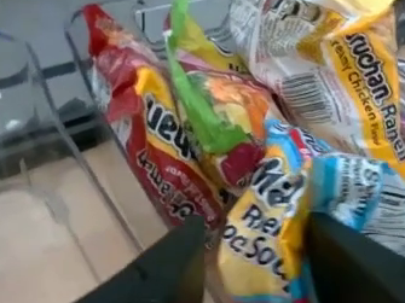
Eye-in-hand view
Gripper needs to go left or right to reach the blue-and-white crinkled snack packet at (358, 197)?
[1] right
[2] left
[1] right
